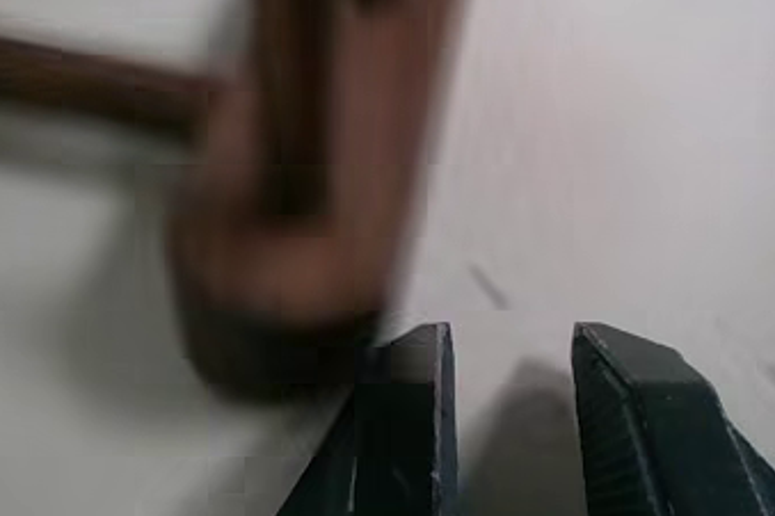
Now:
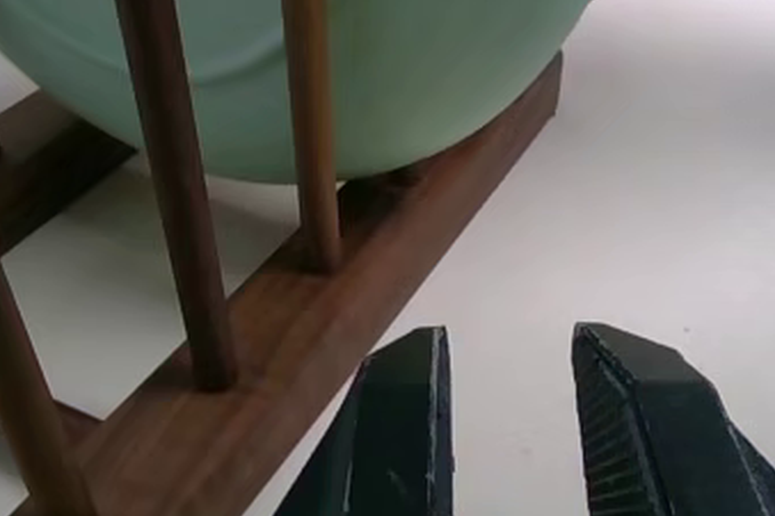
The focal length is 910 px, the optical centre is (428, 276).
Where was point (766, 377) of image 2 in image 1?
out of view
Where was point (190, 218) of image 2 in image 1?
moved
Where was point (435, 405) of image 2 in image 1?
on the gripper
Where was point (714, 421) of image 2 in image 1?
on the gripper
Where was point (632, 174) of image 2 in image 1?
out of view
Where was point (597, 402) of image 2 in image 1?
on the gripper
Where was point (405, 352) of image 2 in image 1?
on the gripper
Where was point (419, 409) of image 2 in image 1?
on the gripper
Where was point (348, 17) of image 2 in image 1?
out of view
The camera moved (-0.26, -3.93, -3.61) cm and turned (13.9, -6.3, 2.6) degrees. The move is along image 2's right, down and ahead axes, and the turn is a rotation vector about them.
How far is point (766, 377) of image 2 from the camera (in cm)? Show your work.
Same point in image 1: out of view, so can't triangulate
Depth by eye ≈ 19.8 cm
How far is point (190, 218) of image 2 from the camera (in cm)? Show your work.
Same point in image 1: it moved, so can't triangulate
Depth by eye ≈ 14.1 cm
